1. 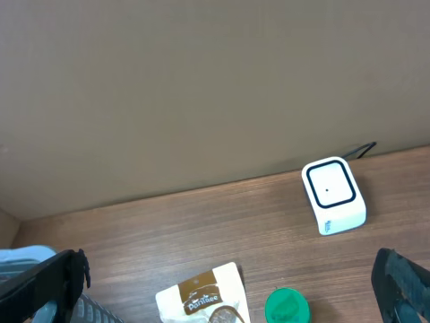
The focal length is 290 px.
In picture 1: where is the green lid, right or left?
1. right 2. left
1
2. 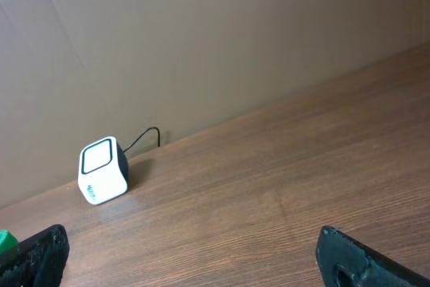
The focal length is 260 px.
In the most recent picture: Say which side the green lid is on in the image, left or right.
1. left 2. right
1
